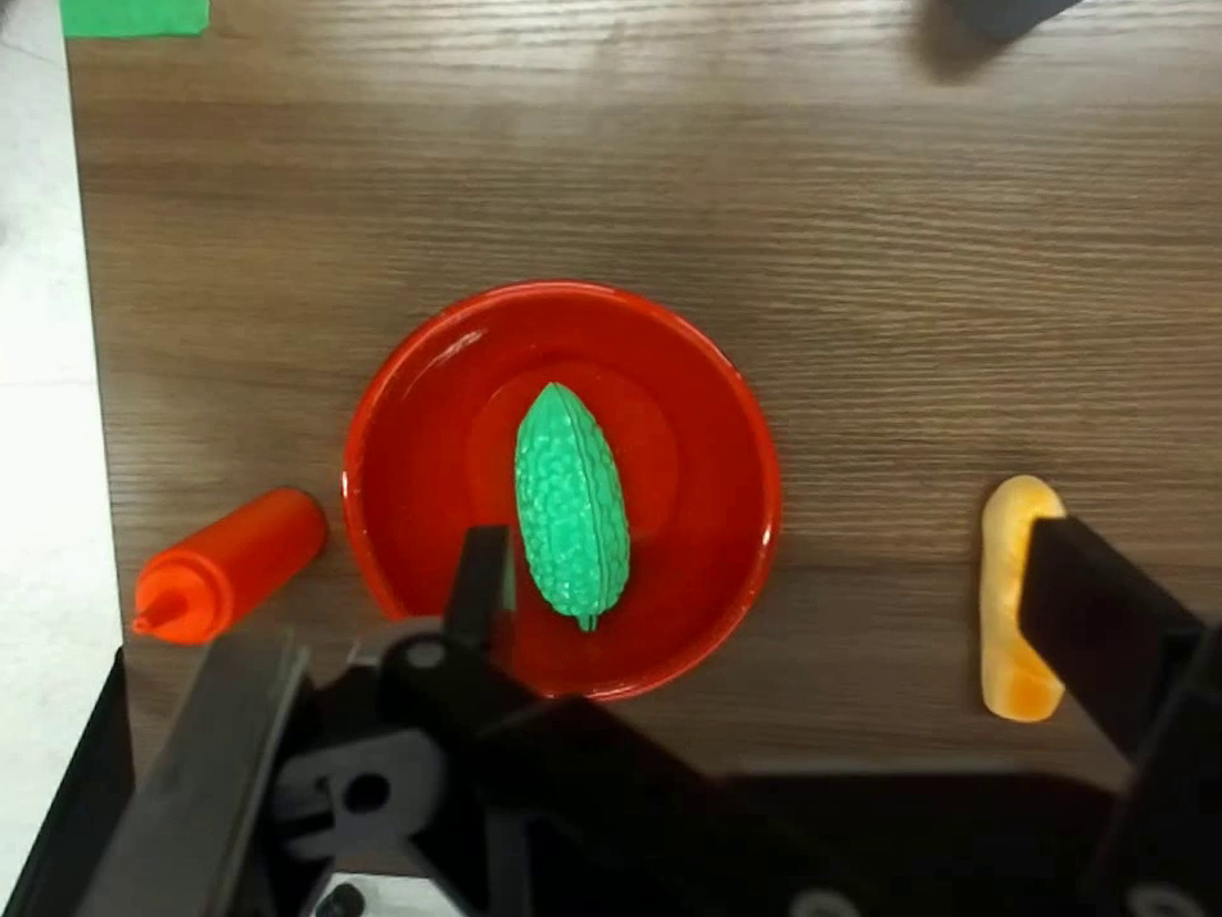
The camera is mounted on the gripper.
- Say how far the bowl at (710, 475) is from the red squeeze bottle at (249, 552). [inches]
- about 6.9 in
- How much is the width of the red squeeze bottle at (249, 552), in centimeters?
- about 3.4 cm
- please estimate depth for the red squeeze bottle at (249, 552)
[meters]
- about 0.344 m
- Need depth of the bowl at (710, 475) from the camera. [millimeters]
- about 370 mm
